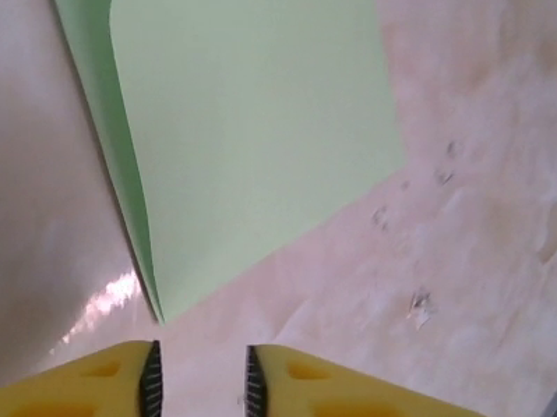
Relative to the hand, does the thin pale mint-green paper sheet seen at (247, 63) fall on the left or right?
Right

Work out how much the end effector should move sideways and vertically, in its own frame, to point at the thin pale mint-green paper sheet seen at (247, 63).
Right by 10 millimeters, then up by 36 millimeters

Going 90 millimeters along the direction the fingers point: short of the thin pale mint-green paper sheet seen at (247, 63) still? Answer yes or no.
No

